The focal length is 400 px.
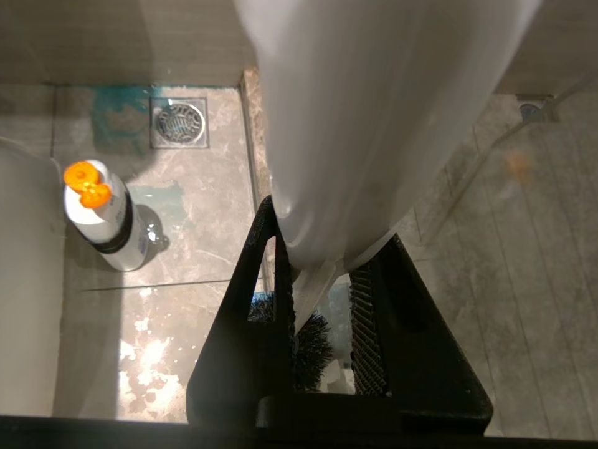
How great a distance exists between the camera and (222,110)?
742mm

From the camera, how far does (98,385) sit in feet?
1.847

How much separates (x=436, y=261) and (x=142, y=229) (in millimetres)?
502

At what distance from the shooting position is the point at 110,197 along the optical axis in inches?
14.97

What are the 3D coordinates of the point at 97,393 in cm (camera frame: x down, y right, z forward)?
(24.2, -28.9, 56.0)

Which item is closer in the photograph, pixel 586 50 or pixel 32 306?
pixel 32 306

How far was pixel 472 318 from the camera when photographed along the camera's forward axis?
71.0cm

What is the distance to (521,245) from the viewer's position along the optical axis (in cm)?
78.3

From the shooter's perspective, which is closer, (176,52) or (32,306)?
(32,306)

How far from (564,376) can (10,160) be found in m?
0.919

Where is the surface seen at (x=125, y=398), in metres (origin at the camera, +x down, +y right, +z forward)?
(0.250, -0.250, 0.567)

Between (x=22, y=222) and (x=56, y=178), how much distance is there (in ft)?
0.542

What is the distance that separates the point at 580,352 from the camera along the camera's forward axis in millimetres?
742

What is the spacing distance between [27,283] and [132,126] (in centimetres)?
32.4

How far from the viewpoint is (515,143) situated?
2.829 ft

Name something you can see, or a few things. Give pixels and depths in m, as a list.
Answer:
- floor drain (179, 122): 0.713 m

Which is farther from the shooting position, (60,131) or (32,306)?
(60,131)

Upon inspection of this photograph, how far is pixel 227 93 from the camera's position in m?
0.754
